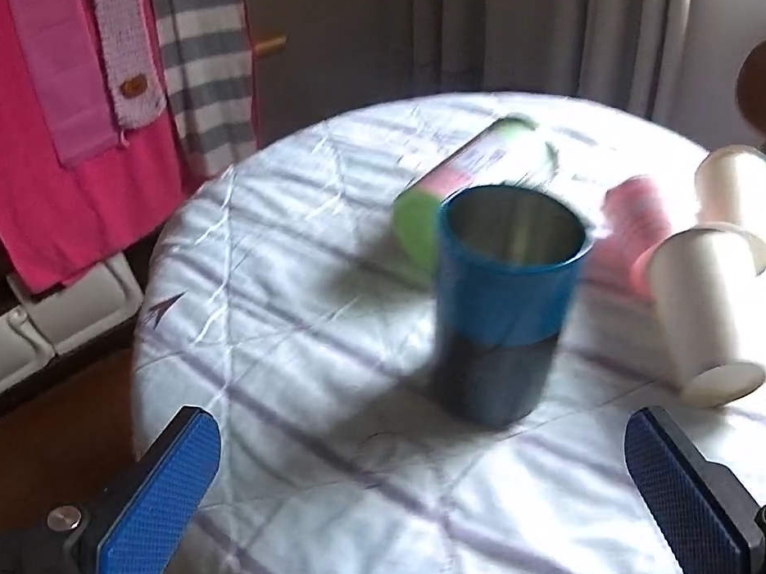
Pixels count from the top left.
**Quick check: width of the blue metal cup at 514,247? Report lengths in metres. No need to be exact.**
0.06 metres

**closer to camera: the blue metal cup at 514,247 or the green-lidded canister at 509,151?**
The blue metal cup

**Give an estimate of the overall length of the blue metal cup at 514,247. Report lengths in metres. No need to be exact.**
0.12 metres

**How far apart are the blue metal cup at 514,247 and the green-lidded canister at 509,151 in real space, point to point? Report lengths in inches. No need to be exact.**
5 inches

